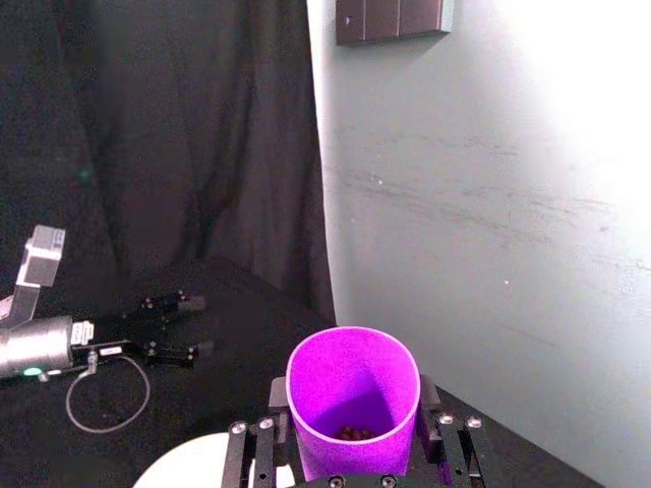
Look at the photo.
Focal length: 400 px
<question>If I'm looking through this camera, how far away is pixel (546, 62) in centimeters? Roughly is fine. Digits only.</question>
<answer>60</answer>
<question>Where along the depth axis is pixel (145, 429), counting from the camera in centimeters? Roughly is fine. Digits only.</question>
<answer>47</answer>
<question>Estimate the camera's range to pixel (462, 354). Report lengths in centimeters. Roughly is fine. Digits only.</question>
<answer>85</answer>
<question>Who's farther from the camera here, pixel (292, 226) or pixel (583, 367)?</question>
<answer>pixel (292, 226)</answer>
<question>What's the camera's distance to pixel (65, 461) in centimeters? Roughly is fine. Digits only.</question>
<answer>43</answer>
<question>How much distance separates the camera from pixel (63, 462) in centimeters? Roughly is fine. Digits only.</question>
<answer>43</answer>
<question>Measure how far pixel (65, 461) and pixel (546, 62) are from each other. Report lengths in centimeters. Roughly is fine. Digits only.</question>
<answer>82</answer>
